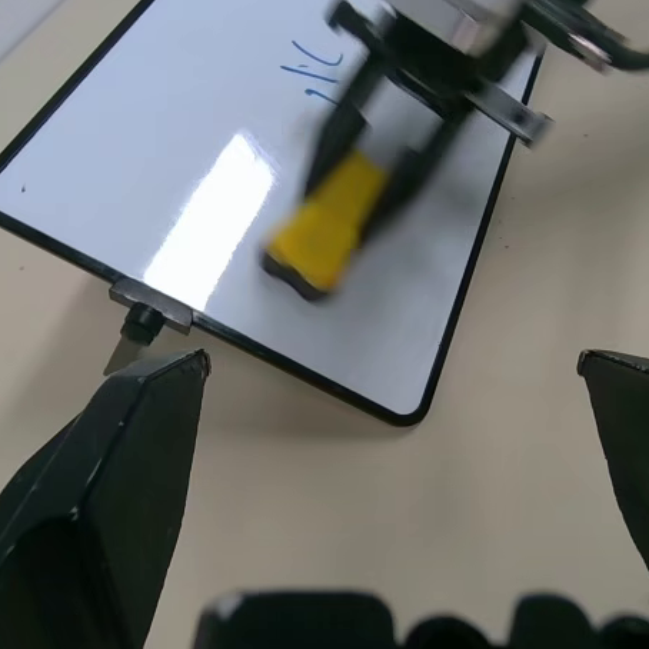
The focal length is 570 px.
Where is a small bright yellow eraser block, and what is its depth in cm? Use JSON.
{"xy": [316, 245], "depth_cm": 19.8}
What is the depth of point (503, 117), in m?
0.200
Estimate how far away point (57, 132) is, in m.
0.186
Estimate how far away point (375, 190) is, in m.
0.212
